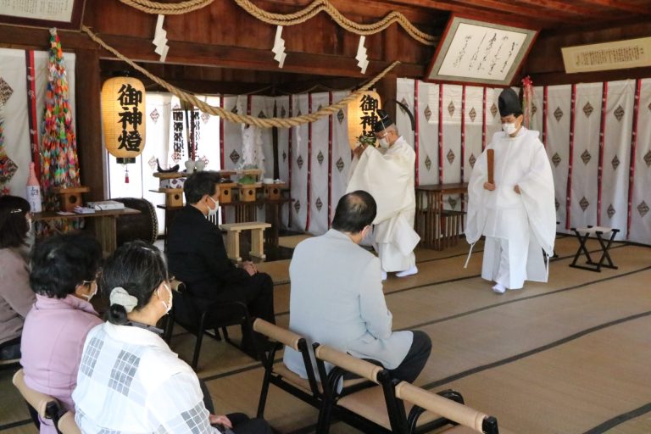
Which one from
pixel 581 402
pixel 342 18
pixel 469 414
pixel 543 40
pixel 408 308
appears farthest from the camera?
pixel 543 40

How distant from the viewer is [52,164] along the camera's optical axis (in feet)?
15.5

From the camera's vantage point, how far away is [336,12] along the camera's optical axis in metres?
6.20

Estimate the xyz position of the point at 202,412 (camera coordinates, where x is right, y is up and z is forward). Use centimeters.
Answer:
(-28, -45, 142)

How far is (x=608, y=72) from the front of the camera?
731 centimetres

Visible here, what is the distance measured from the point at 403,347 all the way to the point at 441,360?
119 cm

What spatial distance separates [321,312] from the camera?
2.33 metres

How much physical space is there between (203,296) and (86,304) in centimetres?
136

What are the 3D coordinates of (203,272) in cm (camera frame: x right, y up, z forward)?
(-67, -30, 337)

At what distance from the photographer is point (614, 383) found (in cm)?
320

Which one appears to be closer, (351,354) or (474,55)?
(351,354)

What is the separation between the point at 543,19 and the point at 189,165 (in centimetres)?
449

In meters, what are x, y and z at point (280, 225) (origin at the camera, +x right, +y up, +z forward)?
(-0.65, -0.13, 8.79)

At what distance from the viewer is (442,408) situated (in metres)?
1.69

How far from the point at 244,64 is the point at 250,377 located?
3411 millimetres

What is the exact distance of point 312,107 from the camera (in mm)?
7996

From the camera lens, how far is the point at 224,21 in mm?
5598

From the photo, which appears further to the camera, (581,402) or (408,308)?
(408,308)

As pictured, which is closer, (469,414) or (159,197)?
(469,414)

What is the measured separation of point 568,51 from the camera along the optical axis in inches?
292

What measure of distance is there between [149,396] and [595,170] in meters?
7.35

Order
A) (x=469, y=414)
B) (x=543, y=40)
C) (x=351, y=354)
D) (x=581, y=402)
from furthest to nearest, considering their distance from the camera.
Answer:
(x=543, y=40)
(x=581, y=402)
(x=351, y=354)
(x=469, y=414)

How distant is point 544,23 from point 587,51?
2.02 feet
